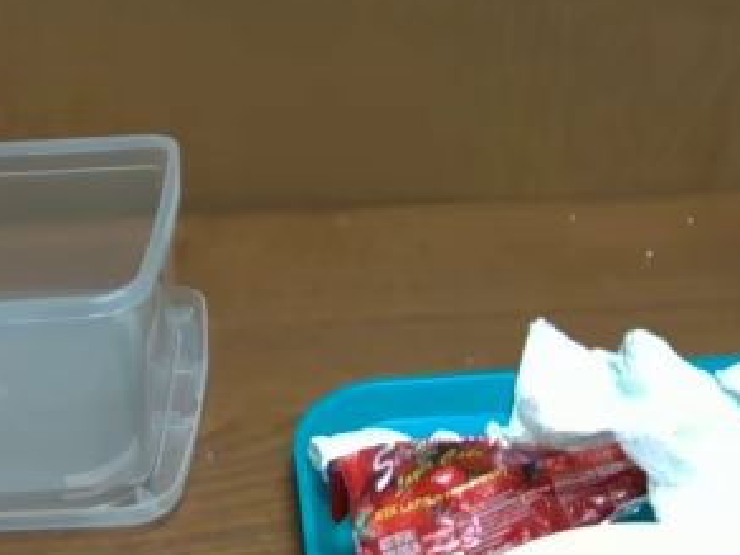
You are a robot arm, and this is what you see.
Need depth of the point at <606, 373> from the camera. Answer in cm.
approx. 38.9 cm

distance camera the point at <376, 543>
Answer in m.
approx. 0.288 m

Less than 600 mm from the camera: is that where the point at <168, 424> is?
yep

